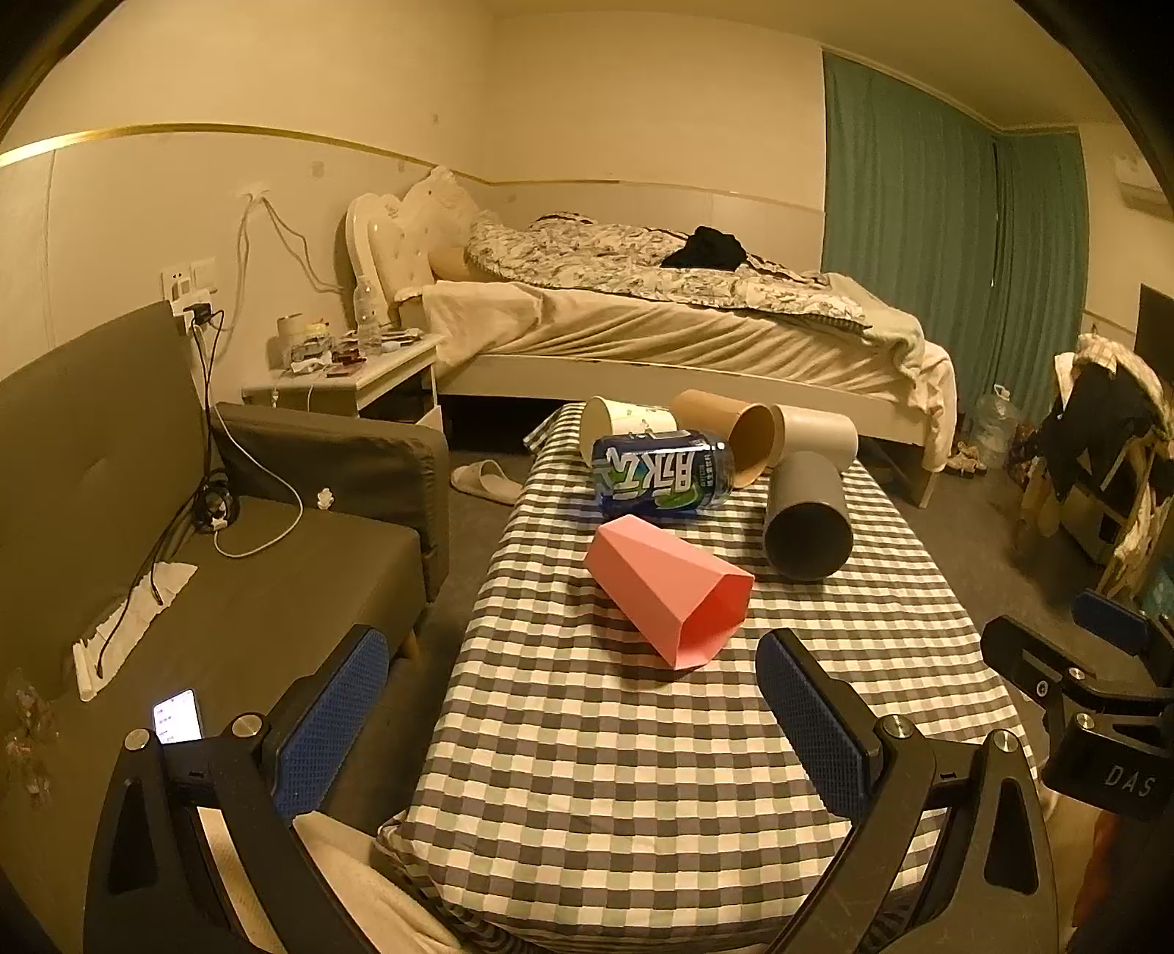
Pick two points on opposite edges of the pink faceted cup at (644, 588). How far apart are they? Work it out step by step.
True size ≈ 10.7 cm
Edges: (585, 558), (734, 633)
Size in the image = √((734 − 585)² + (633 − 558)²) = 167 px
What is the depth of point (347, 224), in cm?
108.5
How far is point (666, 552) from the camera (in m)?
0.250
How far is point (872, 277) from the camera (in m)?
2.200
